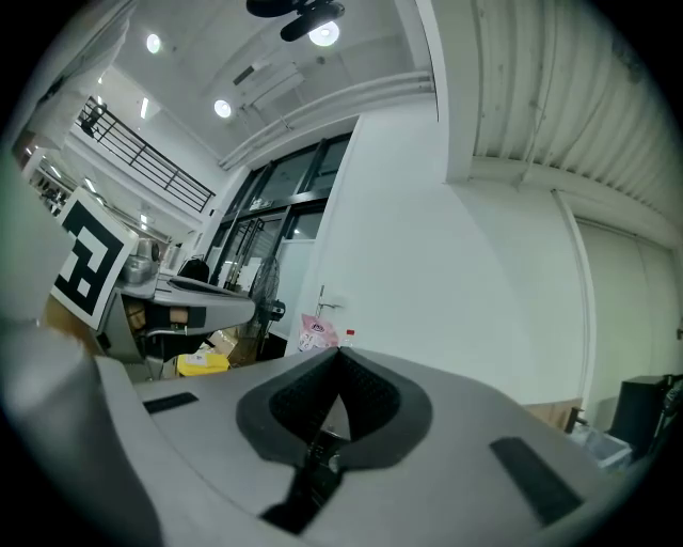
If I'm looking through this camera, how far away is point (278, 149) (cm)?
~328.4 cm
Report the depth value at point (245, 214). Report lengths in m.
~2.915 m
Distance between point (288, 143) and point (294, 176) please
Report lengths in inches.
~43.7 in
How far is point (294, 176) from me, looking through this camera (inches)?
~117.7 in
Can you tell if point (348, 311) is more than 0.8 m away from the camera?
yes
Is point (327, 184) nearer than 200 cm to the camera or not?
no
